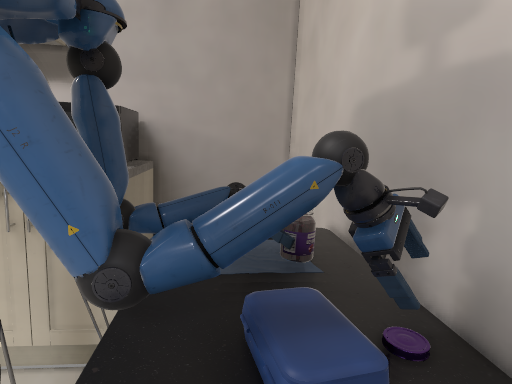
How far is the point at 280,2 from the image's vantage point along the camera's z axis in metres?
1.770

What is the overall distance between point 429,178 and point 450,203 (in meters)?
0.078

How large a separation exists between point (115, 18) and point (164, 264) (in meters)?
0.606

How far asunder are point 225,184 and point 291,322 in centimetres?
150.7

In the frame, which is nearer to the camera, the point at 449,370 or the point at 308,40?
the point at 449,370

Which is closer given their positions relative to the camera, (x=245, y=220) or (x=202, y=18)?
(x=245, y=220)

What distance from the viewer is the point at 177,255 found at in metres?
0.368

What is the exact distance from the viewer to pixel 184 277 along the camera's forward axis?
37.7cm

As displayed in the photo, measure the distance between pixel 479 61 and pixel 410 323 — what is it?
1.549 feet

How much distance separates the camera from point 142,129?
1795 mm

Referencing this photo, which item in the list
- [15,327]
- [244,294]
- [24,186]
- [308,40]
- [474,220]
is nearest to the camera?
[24,186]

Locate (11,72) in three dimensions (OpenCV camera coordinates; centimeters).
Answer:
(-23.8, -11.7, 30.8)

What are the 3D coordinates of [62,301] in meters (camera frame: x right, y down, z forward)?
(-0.811, 0.459, 1.326)

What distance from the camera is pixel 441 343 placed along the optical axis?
1.721 feet

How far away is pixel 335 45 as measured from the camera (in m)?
1.205

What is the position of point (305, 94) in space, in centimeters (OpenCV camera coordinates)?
(25.1, -49.5, 160.4)

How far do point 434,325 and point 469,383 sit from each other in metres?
0.145

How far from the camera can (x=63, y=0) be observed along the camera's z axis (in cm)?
50.0

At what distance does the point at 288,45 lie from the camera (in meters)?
1.813

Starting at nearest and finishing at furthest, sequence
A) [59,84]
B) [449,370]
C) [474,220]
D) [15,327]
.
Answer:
[449,370] < [474,220] < [15,327] < [59,84]

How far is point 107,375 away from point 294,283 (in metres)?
0.416

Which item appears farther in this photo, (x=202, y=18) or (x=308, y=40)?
(x=202, y=18)

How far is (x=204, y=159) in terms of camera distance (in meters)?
1.863
